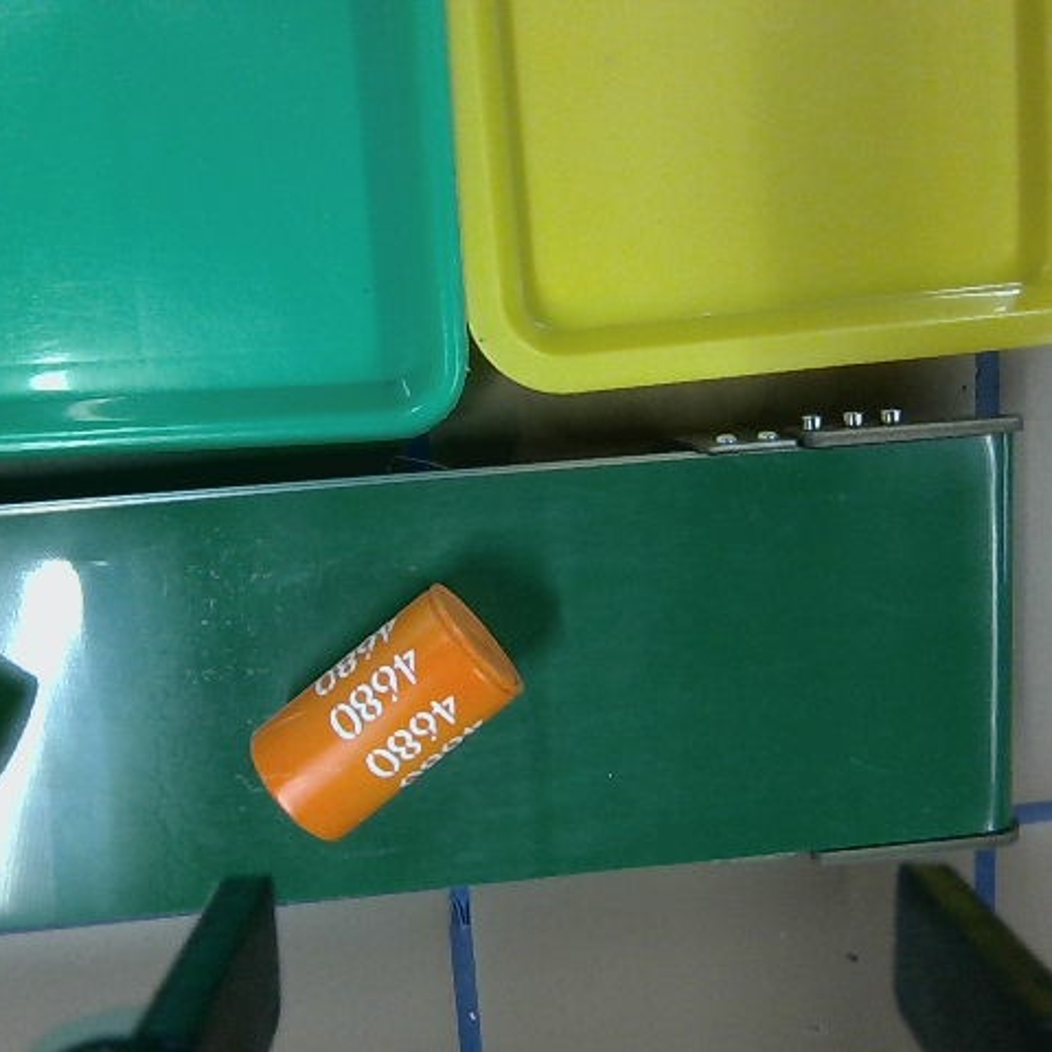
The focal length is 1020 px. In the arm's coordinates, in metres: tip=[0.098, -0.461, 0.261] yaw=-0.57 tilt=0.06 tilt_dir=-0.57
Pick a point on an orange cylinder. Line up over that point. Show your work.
Orange cylinder: pixel (428, 678)
Where the gripper would land: (508, 630)
Error right in the picture ≈ -0.028 m
Error up in the picture ≈ -0.008 m
Picture right, in the arm's axes = (cos(yaw), sin(yaw)) = (cos(-0.57), sin(-0.57)) = (0.842, -0.540)
Picture up, in the arm's axes = (-sin(yaw), cos(yaw)) = (0.540, 0.842)
Move = error right × picture right + error up × picture up = -0.028 × (0.842, -0.540) + (-0.008) × (0.540, 0.842) = (-0.028, 0.008) m
Goal = tip + move = (0.098, -0.461) + (-0.028, 0.008) = (0.070, -0.453) m
Length of the move = √((-0.028)² + 0.008²) = 0.029 m
Lined up already (within 0.02 m)? 0.029 ≥ 0.02, so no
